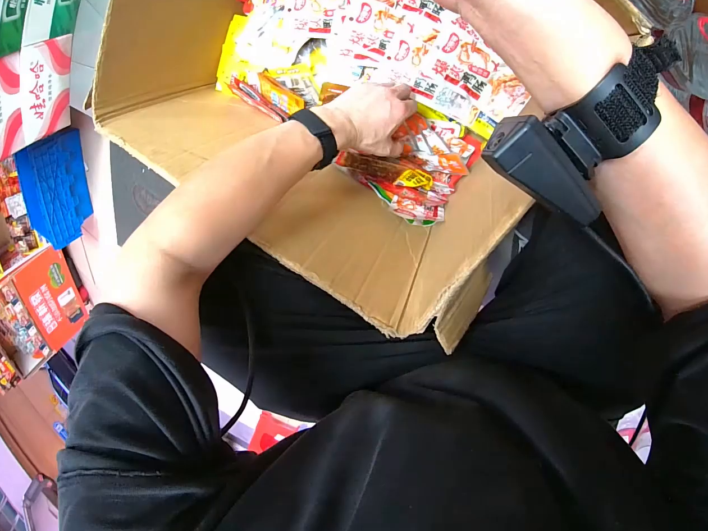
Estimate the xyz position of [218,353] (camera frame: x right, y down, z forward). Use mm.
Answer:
(-168, 110, 395)

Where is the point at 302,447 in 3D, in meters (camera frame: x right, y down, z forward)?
(-0.042, 0.140, 0.236)

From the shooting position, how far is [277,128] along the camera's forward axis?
1.115ft

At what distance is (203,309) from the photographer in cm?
40.7

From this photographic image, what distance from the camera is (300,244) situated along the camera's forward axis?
393mm

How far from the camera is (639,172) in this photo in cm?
12.4

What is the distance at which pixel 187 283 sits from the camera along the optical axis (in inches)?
9.33

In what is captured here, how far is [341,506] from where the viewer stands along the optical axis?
0.168 metres

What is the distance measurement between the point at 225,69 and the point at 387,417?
2.073 ft

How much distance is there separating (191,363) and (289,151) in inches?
8.26

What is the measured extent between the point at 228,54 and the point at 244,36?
0.343 ft

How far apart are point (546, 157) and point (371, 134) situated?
0.287 meters

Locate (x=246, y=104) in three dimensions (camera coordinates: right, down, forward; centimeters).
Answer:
(-20.6, -29.3, 57.1)

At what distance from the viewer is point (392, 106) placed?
1.301 ft

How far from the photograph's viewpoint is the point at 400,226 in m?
0.523

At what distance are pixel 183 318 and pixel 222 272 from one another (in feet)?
0.628

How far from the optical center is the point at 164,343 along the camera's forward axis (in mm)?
187
